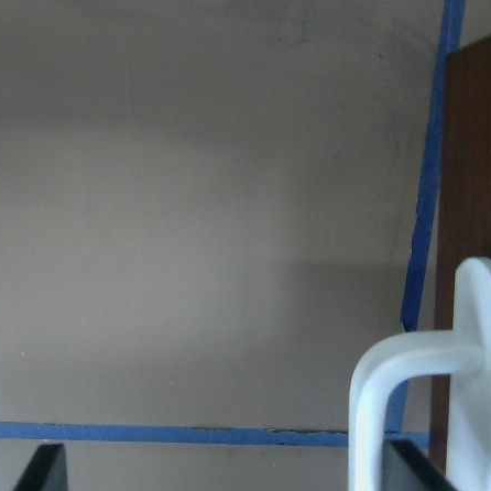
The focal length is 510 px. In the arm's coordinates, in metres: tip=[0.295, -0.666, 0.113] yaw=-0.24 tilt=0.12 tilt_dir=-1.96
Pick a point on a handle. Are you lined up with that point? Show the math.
Handle: at (487, 375)
Where the gripper would land: (207, 329)
Gap right in the picture ≈ 0.090 m
Gap up in the picture ≈ 0.018 m (measured in the arm's xy plane; from this camera angle, the point appears below the landing spot)
Picture right, in the arm's axes = (cos(yaw), sin(yaw)) = (cos(-0.24), sin(-0.24)) = (0.971, -0.238)
Picture up, in the arm's axes = (-sin(yaw), cos(yaw)) = (0.238, 0.971)
Move = gap right × picture right + gap up × picture up = 0.090 × (0.971, -0.238) + 0.018 × (0.238, 0.971) = (0.092, -0.004) m
Target = tip + move = (0.295, -0.666) + (0.092, -0.004) = (0.387, -0.670) m
Length of the move = √(0.092² + (-0.004)²) = 0.092 m
Lined up (within 0.02 m)? 0.092 ≥ 0.02, so no
